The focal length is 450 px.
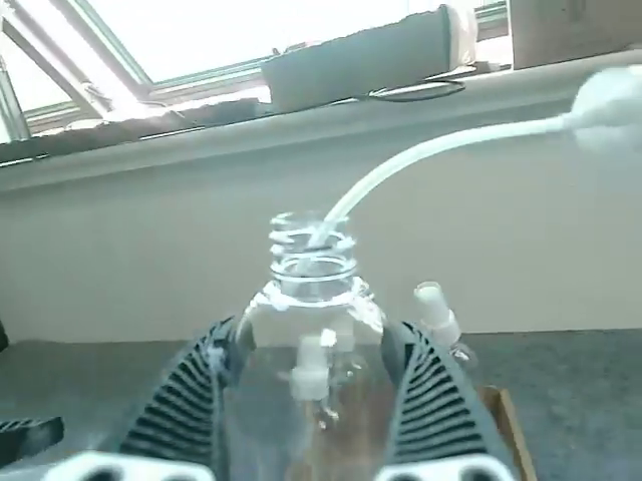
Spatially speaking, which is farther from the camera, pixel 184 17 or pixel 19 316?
pixel 19 316

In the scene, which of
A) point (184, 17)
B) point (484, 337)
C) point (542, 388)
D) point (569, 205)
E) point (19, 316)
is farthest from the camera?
point (19, 316)

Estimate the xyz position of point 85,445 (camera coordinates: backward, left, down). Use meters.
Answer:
(-0.439, 0.239, 0.199)

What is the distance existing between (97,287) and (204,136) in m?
0.282

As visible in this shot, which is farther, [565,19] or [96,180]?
[96,180]

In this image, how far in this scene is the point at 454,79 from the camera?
39.1cm

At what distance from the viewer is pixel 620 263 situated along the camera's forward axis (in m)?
0.441

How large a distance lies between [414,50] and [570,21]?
158mm

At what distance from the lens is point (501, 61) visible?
0.425 metres

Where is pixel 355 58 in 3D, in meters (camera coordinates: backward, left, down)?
(-0.402, -0.020, -0.162)

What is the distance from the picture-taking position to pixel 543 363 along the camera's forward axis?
0.430 meters

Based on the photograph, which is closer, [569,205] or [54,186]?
[569,205]

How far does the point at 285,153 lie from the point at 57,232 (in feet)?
1.146

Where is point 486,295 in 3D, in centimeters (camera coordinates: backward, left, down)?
(-48.5, -16.4, 5.8)

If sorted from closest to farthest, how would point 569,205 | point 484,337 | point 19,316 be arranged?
point 569,205 < point 484,337 < point 19,316

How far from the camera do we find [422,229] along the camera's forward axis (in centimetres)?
48.1

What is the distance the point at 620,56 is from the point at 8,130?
773 mm

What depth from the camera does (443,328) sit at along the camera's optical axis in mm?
292

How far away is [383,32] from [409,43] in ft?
0.080

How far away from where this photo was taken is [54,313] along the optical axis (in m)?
0.660

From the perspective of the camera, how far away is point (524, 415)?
37.1 centimetres

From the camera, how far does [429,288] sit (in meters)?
0.289

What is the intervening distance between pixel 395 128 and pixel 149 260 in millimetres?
355
